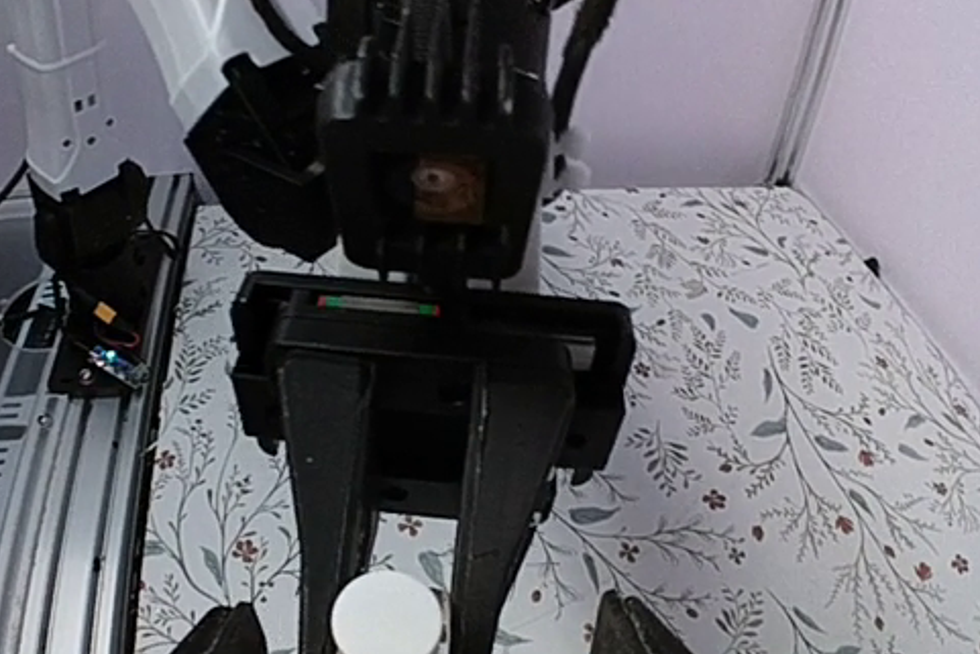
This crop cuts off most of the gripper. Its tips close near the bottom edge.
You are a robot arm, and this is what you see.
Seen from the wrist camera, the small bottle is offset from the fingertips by 5 mm to the left.
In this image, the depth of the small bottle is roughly 87 mm.
